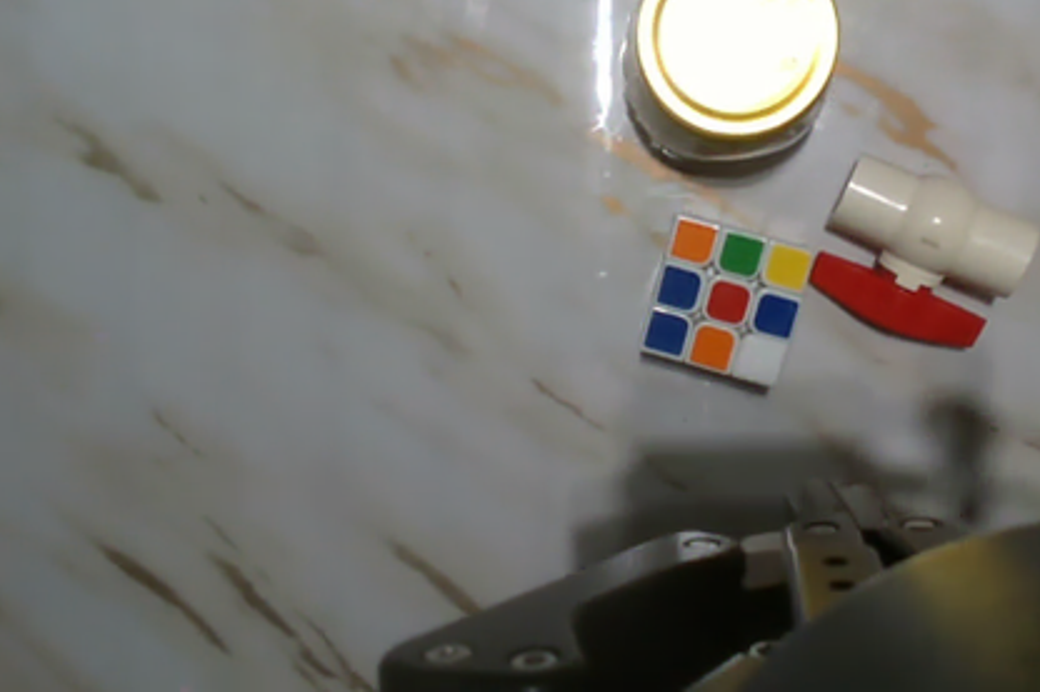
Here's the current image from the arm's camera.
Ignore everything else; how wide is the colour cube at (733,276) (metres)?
0.05 metres

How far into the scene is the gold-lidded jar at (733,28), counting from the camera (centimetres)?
39 centimetres

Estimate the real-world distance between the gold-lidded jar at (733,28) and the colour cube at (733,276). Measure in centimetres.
9 centimetres

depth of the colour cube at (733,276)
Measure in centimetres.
43 centimetres

